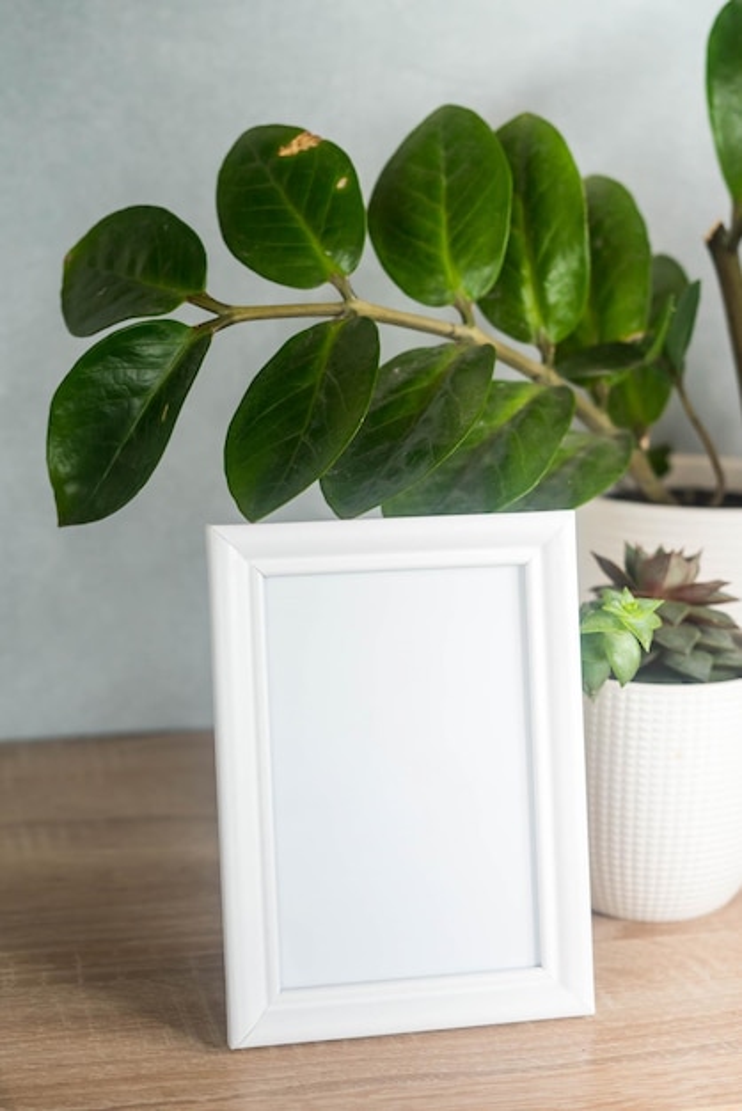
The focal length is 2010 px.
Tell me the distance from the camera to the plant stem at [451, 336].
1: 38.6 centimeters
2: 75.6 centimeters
2
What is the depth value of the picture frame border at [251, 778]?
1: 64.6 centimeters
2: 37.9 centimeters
1
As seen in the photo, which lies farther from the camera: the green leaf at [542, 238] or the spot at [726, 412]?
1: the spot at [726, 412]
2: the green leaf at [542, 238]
1
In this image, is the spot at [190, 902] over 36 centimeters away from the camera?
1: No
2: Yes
2
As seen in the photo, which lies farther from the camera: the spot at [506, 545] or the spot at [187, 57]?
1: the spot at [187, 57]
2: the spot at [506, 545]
1
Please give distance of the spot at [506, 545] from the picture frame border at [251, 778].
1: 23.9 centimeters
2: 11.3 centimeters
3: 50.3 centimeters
2
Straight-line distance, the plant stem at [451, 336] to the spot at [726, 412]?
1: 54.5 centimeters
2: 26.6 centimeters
2
